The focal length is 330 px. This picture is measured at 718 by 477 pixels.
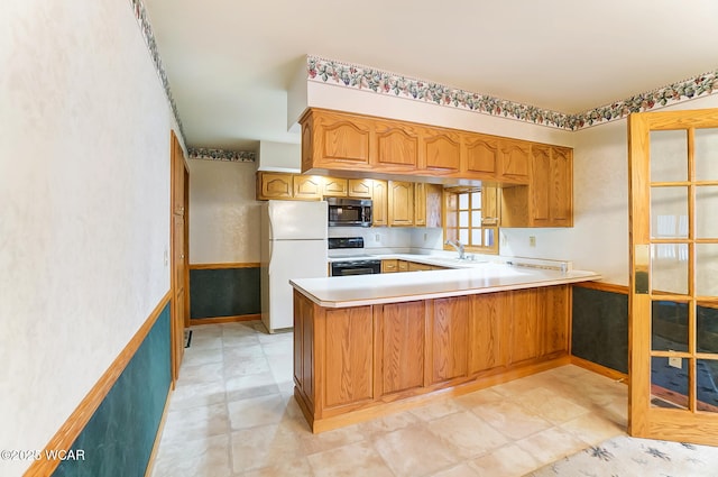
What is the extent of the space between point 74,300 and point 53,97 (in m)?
0.51

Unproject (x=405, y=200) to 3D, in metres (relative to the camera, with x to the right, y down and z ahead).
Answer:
(0.70, -0.58, 5.00)

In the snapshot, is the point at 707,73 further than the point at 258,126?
No

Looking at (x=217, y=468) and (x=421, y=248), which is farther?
(x=421, y=248)

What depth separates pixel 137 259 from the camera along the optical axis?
1.57 m

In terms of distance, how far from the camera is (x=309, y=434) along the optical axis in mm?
2129

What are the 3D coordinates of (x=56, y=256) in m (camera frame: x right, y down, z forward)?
(-0.72, 0.04, 0.79)

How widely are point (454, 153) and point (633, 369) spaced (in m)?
1.92

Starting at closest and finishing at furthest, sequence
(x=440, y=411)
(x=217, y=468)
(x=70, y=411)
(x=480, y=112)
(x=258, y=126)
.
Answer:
(x=70, y=411)
(x=217, y=468)
(x=440, y=411)
(x=480, y=112)
(x=258, y=126)

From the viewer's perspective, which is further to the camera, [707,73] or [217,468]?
[707,73]

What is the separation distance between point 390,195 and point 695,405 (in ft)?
12.1

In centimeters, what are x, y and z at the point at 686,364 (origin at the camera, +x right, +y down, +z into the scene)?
(208, 80, 211)

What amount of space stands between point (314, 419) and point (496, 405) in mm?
1359

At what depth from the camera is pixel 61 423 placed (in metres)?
0.79

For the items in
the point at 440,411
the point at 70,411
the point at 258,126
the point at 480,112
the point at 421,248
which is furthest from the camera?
the point at 421,248

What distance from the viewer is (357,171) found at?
2.38 meters

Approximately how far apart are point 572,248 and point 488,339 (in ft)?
4.67

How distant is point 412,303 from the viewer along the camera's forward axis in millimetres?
2443

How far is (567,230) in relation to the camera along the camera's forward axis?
3.38m

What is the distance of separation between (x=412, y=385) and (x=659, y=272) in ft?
5.97

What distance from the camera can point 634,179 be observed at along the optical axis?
2129 millimetres

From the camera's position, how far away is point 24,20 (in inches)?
26.0

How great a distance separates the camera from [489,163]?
2.89 meters
